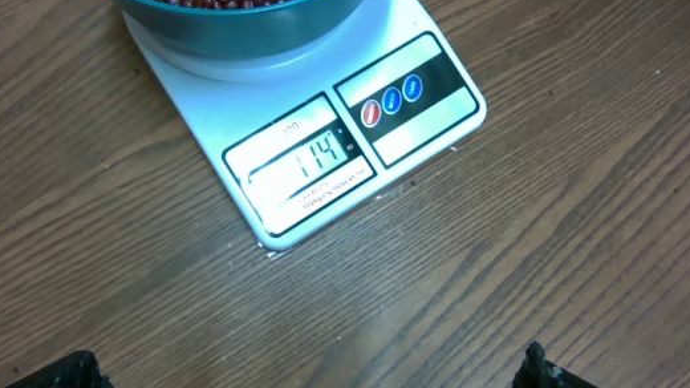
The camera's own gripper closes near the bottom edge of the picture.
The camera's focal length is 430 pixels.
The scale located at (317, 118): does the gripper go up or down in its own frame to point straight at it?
up
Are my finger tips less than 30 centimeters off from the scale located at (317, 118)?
yes
